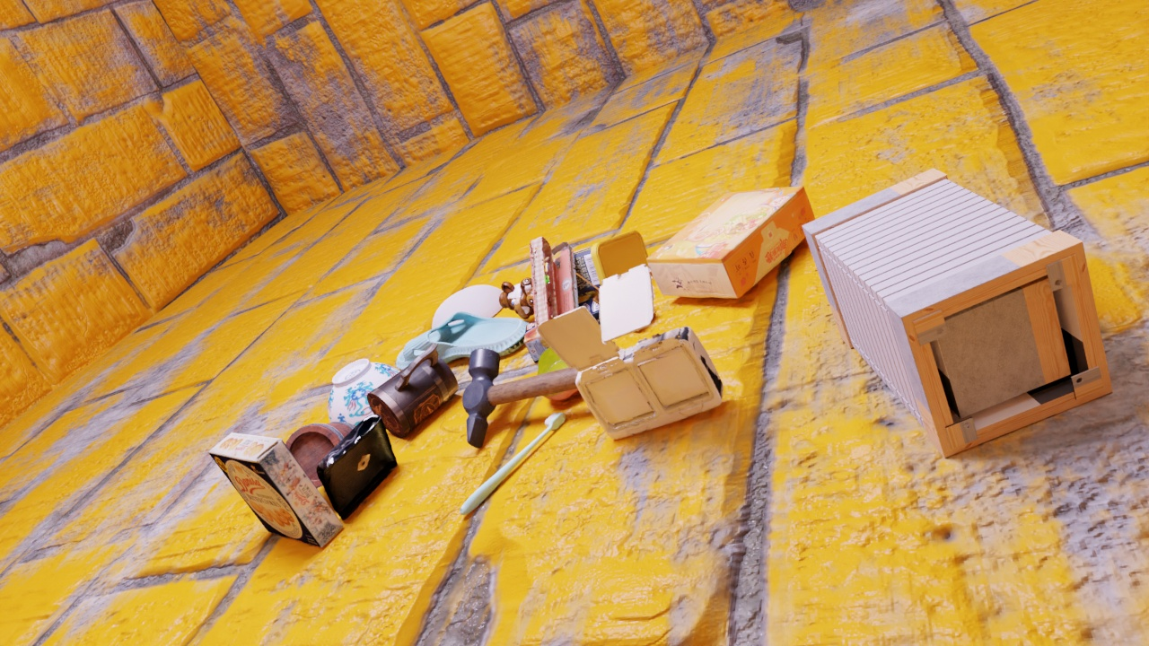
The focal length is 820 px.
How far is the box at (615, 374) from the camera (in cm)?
87.1
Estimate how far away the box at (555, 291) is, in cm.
117.4
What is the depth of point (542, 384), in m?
0.974
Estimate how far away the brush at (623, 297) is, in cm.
116.4
